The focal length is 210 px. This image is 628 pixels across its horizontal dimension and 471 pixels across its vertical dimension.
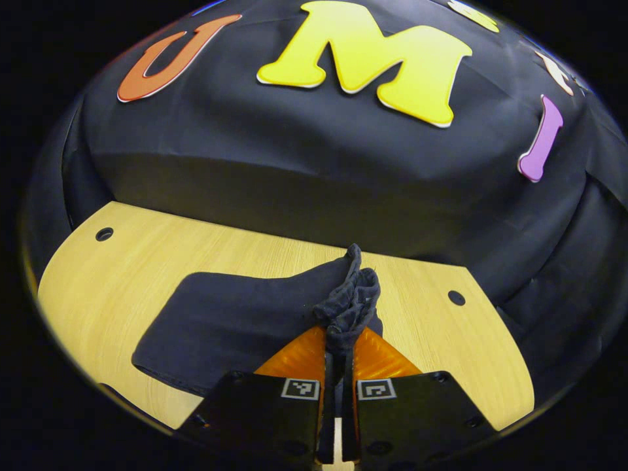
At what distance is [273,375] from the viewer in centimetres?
7.3

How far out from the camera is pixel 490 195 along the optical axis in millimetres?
377

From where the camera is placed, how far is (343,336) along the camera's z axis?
102mm

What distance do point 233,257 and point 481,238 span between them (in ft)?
2.163

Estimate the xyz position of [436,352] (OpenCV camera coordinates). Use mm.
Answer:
(217, 251, 282)

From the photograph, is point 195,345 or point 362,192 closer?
point 195,345

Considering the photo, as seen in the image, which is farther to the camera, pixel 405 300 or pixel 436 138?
pixel 405 300

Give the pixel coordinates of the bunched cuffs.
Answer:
(346, 301)

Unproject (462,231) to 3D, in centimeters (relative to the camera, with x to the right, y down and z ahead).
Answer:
(39.5, -1.3, 45.8)

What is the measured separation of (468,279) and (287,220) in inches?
22.13

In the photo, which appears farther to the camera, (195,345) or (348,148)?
(348,148)

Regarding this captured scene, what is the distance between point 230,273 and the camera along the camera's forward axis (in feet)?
1.176

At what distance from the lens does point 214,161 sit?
0.331m

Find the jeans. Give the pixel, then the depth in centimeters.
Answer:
[222,320], 21.1 centimeters

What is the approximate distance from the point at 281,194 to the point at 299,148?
0.346 feet

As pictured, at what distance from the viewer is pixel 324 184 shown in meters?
0.374

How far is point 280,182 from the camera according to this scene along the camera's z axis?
0.371m

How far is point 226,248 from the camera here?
1.332 ft

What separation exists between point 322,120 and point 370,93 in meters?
0.100
